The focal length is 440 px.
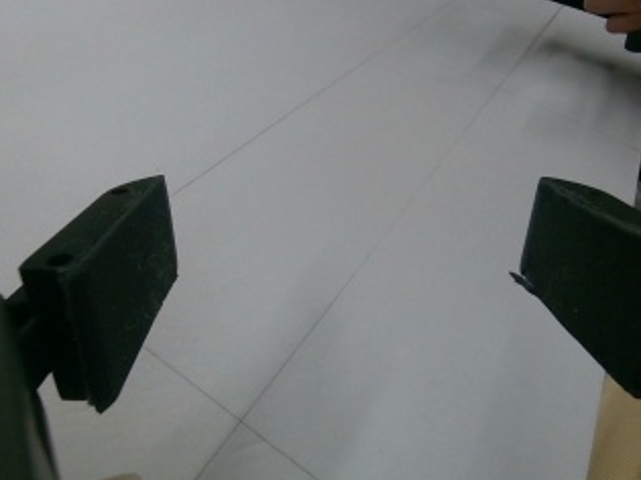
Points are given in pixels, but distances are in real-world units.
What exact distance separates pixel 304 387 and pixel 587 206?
0.098 metres

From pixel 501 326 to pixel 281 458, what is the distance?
0.101 m

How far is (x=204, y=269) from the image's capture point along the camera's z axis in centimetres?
16.8

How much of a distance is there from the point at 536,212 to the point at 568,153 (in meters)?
0.228

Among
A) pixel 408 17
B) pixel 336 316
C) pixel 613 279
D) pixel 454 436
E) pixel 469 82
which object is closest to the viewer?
pixel 613 279

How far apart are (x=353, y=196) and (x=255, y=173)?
0.049 metres

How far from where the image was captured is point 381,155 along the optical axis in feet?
0.806

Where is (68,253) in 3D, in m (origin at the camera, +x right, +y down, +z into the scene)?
(-0.039, 0.002, 0.068)

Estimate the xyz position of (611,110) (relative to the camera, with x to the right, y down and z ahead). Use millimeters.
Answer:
(227, -101, 341)

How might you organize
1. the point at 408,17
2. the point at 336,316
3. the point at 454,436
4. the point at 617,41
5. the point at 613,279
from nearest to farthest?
the point at 613,279 < the point at 454,436 < the point at 336,316 < the point at 408,17 < the point at 617,41

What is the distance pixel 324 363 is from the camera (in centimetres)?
15.0

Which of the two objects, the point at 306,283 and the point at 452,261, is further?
the point at 452,261

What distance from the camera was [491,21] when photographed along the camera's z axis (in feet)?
1.402

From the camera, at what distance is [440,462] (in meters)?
0.134

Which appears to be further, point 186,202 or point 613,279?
point 186,202

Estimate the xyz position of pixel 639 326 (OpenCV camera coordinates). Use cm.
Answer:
(5.2, 1.4, 7.1)

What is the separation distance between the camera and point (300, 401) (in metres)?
0.139

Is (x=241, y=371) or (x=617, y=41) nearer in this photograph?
(x=241, y=371)

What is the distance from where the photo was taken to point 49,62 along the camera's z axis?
0.250 meters

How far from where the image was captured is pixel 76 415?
124 millimetres

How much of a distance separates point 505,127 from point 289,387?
239 millimetres

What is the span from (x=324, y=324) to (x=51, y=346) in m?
0.103

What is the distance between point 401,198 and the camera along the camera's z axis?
222 mm
